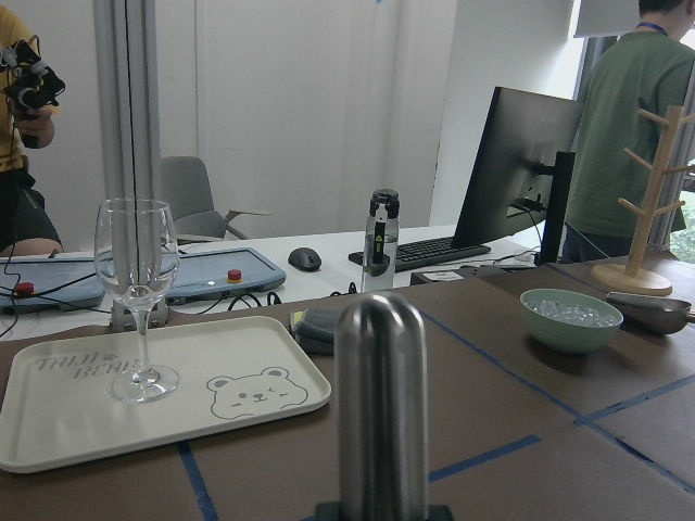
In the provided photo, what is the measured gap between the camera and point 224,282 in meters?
1.059

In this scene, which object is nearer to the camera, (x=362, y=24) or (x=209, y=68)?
(x=209, y=68)

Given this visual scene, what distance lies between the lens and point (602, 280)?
100.4 cm

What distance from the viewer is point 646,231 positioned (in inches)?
38.53

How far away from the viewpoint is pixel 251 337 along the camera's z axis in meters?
0.663

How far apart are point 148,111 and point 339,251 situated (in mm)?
876

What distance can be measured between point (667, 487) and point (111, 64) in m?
0.701

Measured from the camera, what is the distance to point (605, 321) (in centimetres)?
70.0

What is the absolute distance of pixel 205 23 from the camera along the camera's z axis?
2.351 metres

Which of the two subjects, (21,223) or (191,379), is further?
(21,223)

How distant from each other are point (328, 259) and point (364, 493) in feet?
4.045

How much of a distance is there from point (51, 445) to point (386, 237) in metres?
0.707

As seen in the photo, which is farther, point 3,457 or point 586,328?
point 586,328

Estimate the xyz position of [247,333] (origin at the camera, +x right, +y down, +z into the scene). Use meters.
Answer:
(-0.134, 0.094, 0.672)

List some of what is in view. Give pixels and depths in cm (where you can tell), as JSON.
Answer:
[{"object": "monitor", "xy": [521, 162], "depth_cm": 109.0}, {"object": "person", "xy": [630, 119]}]

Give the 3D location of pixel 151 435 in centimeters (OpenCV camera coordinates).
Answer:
(-18.1, 15.9, 46.5)

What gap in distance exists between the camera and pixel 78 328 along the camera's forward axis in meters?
0.647

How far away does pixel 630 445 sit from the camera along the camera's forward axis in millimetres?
508
